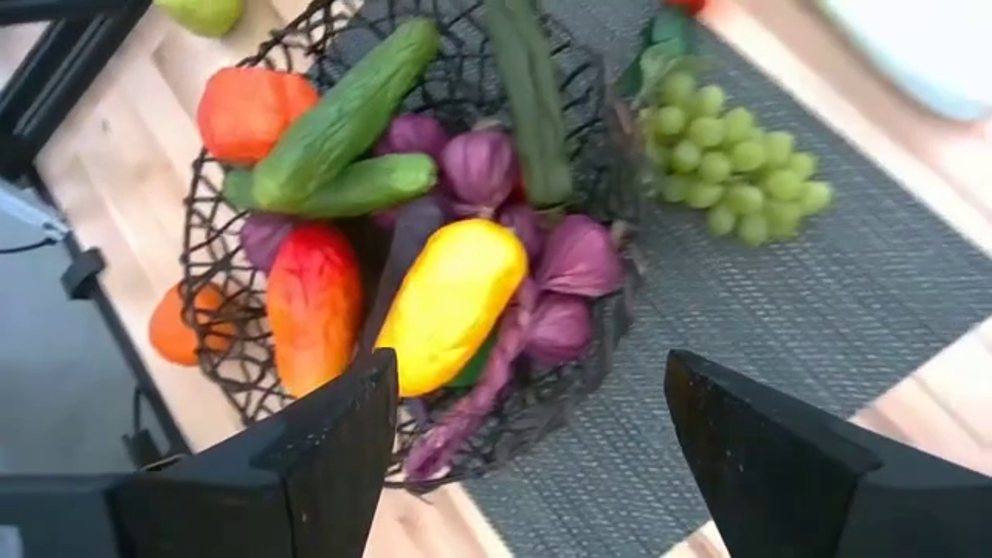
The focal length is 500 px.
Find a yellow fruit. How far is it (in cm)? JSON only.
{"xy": [450, 293], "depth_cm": 25.6}
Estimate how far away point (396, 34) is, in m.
0.321
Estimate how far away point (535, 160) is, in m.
0.266
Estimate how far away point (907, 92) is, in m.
0.292
